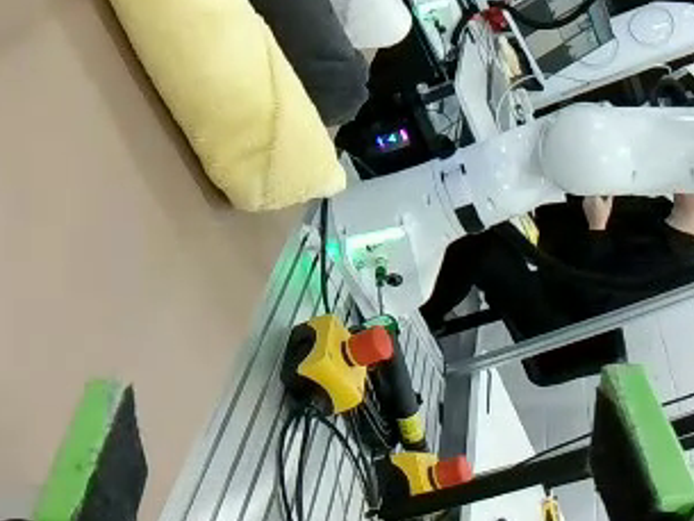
Q: What's the depth of the point at (x=242, y=287) in this frame in centimeters? A rough figure will do.
A: Roughly 52 centimetres.
Q: Which of these is closer to the viewer: the point at (x=381, y=7) or the point at (x=438, y=64)?
A: The point at (x=381, y=7) is closer to the camera.
Q: How far is the point at (x=96, y=69) from where the picture was taken in centimeters? A rough figure will do.
A: Roughly 44 centimetres from the viewpoint.
